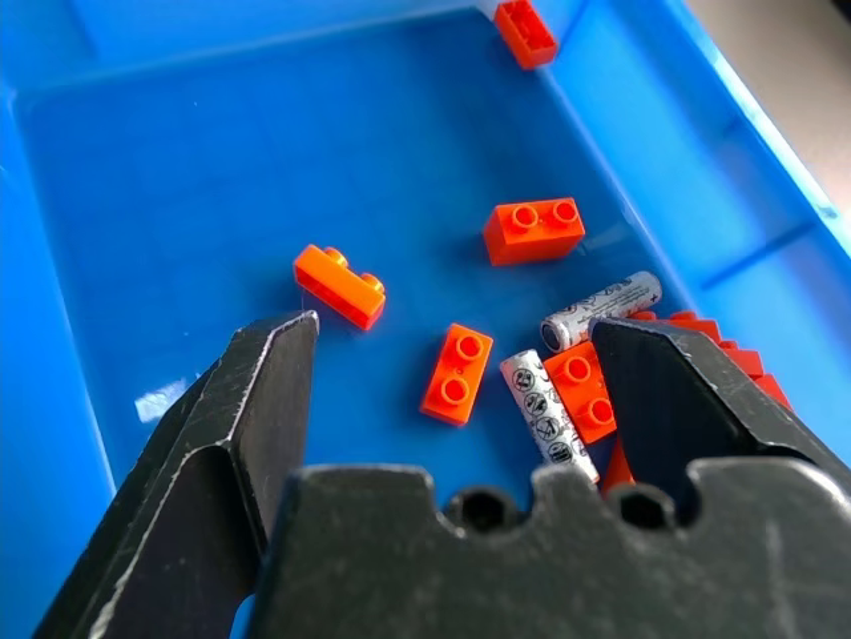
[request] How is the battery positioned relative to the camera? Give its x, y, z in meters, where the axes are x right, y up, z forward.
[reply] (0.037, -0.024, 0.165)
